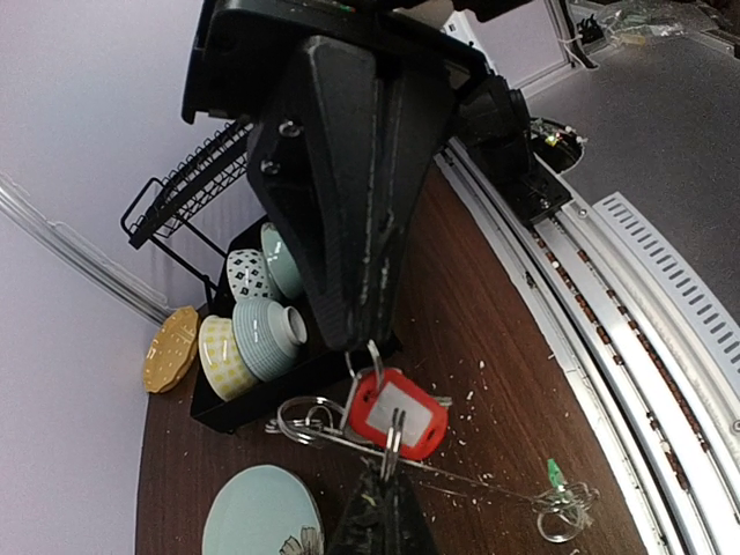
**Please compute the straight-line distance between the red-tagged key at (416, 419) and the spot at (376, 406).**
1.5 cm

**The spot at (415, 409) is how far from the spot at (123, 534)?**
68.2 cm

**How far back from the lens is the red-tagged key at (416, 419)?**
11.3 cm

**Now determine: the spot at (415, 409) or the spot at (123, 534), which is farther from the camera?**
The spot at (123, 534)

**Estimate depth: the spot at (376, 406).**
10.7 cm

